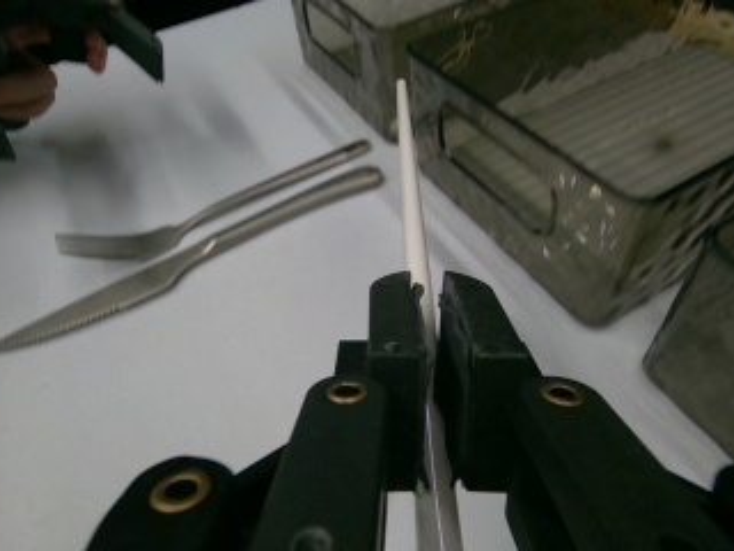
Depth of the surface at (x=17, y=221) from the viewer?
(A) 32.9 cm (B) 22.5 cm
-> A
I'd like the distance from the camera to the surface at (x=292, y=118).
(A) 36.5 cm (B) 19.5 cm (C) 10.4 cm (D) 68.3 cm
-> A
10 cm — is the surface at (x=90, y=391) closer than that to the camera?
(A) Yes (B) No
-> B
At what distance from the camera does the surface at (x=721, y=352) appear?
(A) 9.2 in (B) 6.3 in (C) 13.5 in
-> B
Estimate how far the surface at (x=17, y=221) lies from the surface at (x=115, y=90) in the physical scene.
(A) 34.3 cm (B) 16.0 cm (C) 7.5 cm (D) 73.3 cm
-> B
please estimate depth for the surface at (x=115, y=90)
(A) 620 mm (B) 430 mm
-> B
